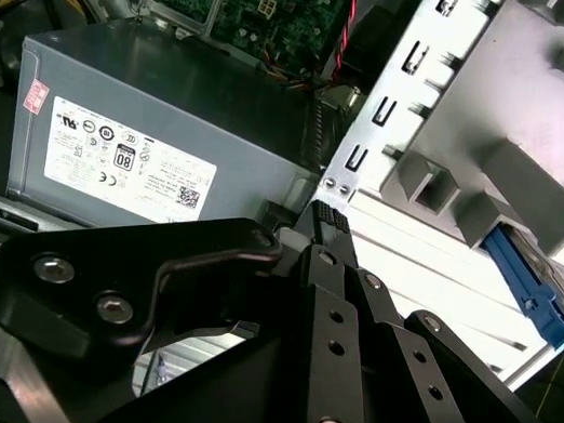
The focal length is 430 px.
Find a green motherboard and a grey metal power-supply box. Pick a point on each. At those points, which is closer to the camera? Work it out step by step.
Green motherboard: at (296, 31), depth ≈ 29.4 cm
Grey metal power-supply box: at (143, 127), depth ≈ 19.5 cm
Compare the depths: 19.5 < 29.4
Closer to the camera: grey metal power-supply box
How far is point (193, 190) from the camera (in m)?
0.21
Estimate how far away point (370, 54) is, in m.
0.17
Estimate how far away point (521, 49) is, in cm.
30.5
